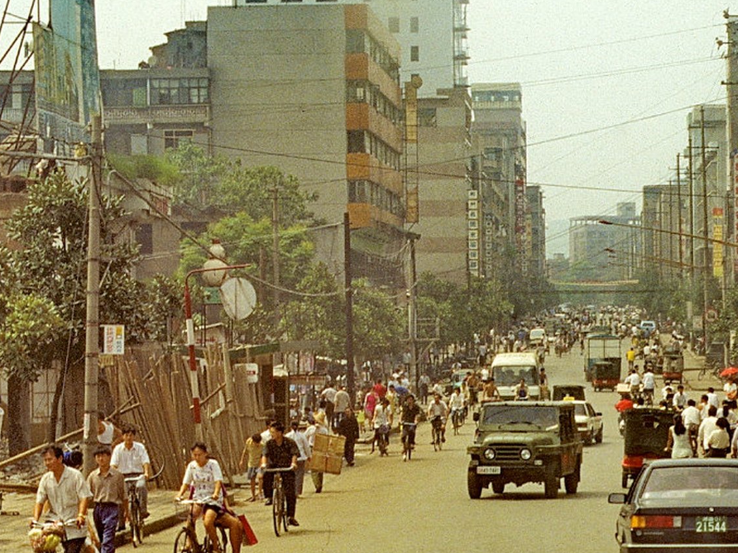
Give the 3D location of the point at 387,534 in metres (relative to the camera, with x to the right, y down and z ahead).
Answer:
(0.29, 3.96, 25.16)

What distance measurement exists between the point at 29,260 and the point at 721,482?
28170mm

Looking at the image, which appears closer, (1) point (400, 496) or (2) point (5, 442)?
(1) point (400, 496)

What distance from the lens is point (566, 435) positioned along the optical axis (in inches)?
1300

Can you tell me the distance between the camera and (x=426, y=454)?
171 ft

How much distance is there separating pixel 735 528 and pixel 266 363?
3073 centimetres

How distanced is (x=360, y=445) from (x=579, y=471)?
2461cm

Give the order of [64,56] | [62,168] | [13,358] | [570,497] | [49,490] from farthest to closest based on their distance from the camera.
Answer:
[64,56] → [62,168] → [13,358] → [570,497] → [49,490]

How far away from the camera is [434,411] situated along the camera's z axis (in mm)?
53244

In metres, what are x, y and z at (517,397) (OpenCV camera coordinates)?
(5.87, 4.77, 64.80)

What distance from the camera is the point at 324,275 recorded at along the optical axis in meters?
77.4

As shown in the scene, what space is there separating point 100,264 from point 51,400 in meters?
4.52

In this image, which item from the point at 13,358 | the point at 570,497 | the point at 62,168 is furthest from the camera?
the point at 62,168

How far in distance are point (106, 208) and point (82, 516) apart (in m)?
25.8

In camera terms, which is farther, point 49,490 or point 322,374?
point 322,374

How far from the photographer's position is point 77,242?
42.5 m

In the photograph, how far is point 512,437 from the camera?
3211cm

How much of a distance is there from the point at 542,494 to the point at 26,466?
13843 millimetres

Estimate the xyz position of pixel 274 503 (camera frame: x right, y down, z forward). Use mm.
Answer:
(-1539, 3676, 26517)

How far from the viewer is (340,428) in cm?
4631

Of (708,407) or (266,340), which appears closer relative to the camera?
(708,407)

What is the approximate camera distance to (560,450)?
1265 inches

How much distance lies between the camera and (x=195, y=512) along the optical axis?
803 inches
